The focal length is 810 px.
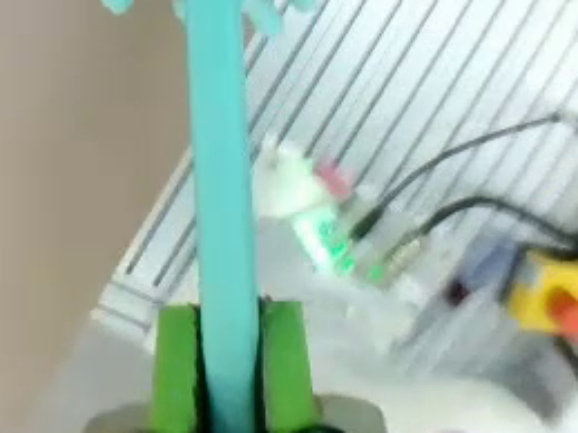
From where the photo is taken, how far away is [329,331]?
626 millimetres

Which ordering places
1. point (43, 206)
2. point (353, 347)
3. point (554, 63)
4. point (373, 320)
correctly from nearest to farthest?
point (43, 206)
point (353, 347)
point (373, 320)
point (554, 63)

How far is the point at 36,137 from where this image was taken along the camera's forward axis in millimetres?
549

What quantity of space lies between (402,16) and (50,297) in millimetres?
393

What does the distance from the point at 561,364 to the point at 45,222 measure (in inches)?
23.76

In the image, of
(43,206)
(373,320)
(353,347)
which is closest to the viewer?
(43,206)

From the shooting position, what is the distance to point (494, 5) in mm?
732

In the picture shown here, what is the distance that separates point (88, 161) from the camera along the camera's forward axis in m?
0.565

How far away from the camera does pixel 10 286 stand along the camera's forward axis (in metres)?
0.594

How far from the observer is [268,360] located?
0.132 m

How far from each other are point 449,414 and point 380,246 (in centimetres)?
30.5

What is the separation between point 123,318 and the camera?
77.9 centimetres

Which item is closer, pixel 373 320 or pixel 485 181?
pixel 373 320

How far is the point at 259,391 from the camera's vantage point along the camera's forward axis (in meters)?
0.134

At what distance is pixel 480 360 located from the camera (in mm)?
901

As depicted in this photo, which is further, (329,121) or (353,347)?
(329,121)

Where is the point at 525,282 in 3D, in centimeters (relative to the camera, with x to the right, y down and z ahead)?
(24.7, 7.2, 82.5)

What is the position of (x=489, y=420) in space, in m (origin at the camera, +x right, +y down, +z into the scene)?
(0.120, 0.121, 0.462)

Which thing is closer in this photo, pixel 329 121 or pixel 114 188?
pixel 114 188

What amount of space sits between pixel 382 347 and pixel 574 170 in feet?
0.928

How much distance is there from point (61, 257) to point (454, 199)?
0.399m

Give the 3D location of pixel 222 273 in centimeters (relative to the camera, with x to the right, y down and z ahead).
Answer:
(-1.1, 1.0, 13.4)

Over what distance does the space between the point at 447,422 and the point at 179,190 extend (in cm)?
37.1
